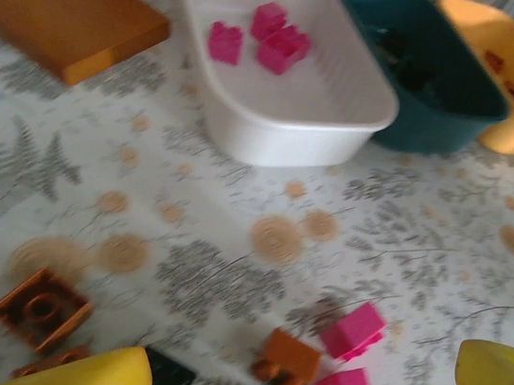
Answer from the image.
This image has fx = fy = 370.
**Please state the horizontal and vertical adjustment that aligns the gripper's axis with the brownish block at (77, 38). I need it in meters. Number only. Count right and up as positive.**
[-0.18, 0.08]

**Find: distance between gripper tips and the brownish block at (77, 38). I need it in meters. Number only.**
0.32

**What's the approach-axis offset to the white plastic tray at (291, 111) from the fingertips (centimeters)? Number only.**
30

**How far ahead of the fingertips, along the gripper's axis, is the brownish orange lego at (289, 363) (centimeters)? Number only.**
8

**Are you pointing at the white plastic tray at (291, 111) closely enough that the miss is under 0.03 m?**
Yes.

